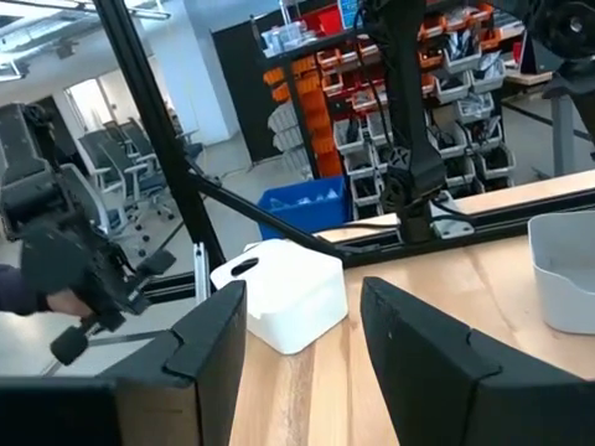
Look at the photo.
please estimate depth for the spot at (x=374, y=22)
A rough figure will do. ~53 centimeters.
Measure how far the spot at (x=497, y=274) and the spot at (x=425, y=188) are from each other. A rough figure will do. ~16 centimeters.
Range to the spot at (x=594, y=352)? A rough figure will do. ~43 centimeters.
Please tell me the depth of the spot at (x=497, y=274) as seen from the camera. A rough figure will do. ~58 centimeters.
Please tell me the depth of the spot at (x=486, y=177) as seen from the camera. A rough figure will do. ~227 centimeters.
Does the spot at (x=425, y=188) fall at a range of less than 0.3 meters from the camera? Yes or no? No.
